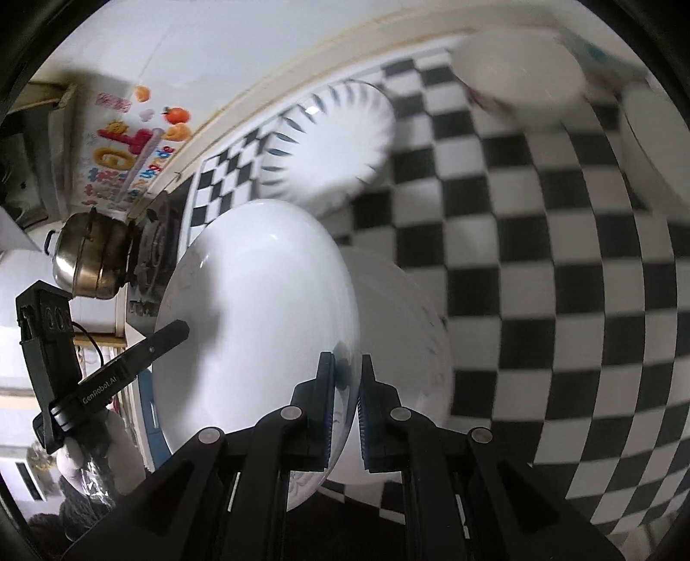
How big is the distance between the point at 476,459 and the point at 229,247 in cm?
19.8

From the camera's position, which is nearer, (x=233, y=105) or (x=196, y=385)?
(x=196, y=385)

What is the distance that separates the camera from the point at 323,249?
0.416 feet

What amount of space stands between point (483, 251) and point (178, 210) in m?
0.578

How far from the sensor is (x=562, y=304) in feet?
0.469

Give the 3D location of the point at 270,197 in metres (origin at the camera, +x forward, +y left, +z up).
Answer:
(0.295, 0.087, 0.115)

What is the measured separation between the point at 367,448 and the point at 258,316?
13.3 centimetres

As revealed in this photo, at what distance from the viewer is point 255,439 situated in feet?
0.206

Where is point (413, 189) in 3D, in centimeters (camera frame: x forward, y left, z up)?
(21.7, -6.3, 9.2)

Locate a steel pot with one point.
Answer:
(95, 259)

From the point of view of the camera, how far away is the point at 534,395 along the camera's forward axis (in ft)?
0.484

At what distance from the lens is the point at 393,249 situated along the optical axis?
0.734 ft

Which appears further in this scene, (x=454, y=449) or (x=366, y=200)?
(x=366, y=200)

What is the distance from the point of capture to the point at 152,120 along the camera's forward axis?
13.91 inches

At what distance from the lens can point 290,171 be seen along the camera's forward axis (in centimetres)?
30.1

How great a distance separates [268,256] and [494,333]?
0.560ft

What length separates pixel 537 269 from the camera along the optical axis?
15.6 cm

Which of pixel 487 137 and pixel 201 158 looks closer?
pixel 487 137
